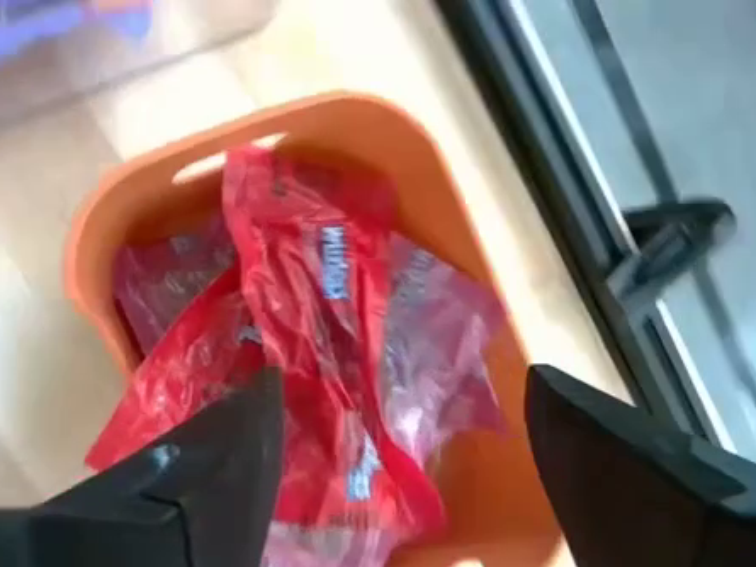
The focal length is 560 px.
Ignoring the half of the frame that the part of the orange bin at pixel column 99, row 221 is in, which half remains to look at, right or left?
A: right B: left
A: right

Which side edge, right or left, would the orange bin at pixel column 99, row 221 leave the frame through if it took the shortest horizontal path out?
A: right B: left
B: left

